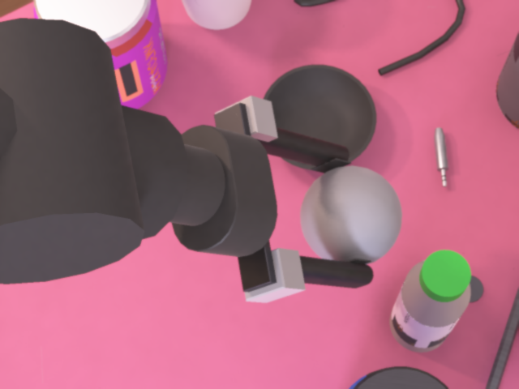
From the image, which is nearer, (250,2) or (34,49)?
(34,49)

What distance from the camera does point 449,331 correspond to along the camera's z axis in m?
0.736

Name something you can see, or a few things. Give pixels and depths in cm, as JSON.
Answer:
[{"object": "bottle", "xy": [431, 301], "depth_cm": 67.9}, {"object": "bowl", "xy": [323, 107], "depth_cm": 84.1}]

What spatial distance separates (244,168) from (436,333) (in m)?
0.208

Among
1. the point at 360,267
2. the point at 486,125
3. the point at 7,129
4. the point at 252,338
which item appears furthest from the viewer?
the point at 486,125

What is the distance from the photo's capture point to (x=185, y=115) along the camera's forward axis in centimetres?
84.4

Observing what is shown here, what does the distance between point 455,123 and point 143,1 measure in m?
0.260

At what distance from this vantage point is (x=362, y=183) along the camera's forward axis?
2.265 feet

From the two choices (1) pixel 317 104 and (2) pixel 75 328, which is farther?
(1) pixel 317 104

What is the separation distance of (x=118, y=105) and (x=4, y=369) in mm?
327

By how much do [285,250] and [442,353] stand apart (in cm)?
21.1

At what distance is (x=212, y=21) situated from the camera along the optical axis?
2.801ft

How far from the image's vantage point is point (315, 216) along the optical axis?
69.3cm

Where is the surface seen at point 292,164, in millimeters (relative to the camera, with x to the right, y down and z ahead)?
(24, -22, 803)

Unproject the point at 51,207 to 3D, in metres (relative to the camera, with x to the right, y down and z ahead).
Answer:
(-0.087, 0.005, 0.458)

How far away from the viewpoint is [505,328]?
30.59 inches

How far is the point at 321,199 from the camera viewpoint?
0.692m

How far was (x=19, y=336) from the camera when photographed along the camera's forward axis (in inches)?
30.81
